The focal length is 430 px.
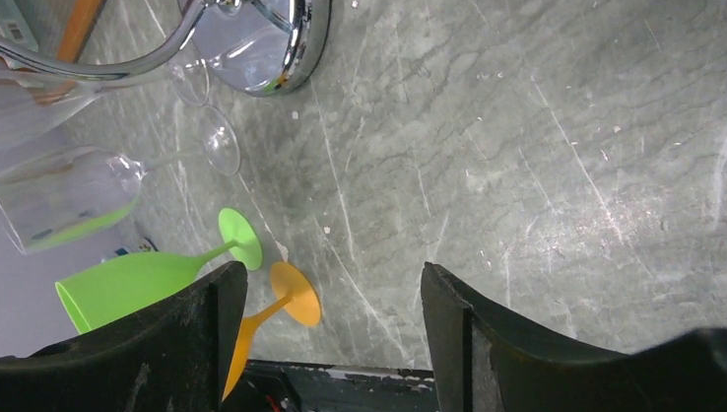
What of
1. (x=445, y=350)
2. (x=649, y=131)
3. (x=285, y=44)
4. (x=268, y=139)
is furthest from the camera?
(x=268, y=139)

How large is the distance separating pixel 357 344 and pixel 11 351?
627mm

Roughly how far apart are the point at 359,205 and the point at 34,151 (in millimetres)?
734

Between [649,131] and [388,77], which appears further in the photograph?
[388,77]

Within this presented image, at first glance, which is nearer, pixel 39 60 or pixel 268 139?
pixel 39 60

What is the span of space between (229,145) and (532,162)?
27.6cm

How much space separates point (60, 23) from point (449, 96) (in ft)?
1.87

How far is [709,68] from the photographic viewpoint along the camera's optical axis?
0.16 metres

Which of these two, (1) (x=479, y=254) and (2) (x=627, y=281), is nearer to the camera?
(2) (x=627, y=281)

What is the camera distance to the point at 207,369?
0.10 metres

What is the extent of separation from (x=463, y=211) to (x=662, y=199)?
0.320 ft

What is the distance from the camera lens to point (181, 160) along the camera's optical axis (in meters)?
0.48

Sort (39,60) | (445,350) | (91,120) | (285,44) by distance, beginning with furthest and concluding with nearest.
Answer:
(91,120)
(285,44)
(39,60)
(445,350)

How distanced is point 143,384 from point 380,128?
0.715 ft

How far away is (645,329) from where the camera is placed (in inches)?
8.27

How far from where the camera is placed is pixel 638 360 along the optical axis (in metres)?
0.04

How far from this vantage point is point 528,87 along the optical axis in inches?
7.91

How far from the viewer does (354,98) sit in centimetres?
27.3

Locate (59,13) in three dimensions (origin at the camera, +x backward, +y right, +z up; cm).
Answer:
(-53.5, -38.9, 24.6)

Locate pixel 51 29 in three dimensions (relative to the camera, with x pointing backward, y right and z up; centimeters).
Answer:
(-57.4, -42.9, 24.3)

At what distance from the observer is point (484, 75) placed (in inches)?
8.37

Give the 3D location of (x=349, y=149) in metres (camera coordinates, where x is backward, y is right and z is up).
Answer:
(-0.294, -0.010, 0.039)

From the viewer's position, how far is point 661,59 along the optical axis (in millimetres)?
165
